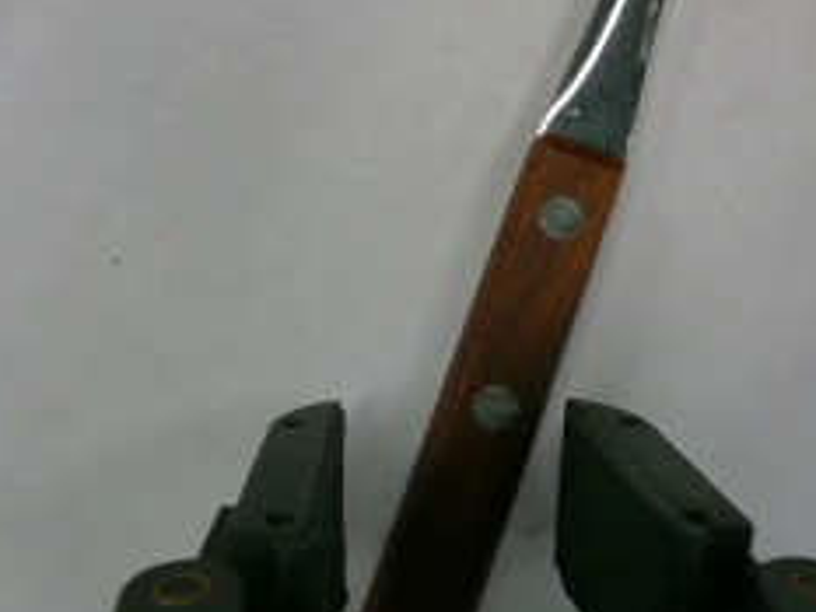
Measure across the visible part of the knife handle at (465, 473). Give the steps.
True span: about 1.4 cm
Edges: (419, 458), (515, 490)
Apparent span = sqrt((515 - 419)^2 + (490 - 458)^2) = 101 px
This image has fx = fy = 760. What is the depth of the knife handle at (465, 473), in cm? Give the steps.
Distance = focal length * true span / apparent span = 760 * 1.4 / 101 = 10.5 cm
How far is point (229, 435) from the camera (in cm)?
11.4
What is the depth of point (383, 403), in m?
0.113
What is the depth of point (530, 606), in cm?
11.4
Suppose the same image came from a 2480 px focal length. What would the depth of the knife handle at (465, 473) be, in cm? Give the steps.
Distance = focal length * true span / apparent span = 2480 * 1.4 / 101 = 34.4 cm
